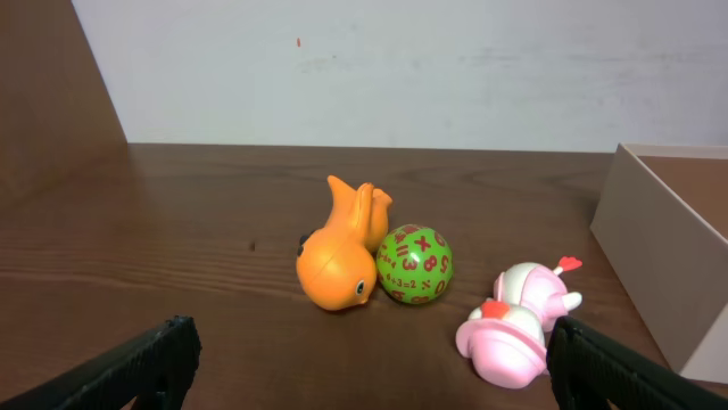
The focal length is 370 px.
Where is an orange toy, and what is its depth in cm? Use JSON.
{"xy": [334, 263], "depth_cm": 29.5}
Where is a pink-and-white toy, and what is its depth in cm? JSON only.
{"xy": [498, 339], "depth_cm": 24.4}
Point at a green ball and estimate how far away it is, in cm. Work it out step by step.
Position in the image: (413, 254)
Opposite edges: (414, 224), (414, 303)
Apparent size = 303 - 224 = 79 px
True size ≈ 6.5 cm
Depth = focal length · true size / apparent size = 370 · 6.5 / 79 = 30.4 cm
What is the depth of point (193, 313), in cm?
32.7
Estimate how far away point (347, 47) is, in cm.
56.3
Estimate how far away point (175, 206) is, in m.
0.494
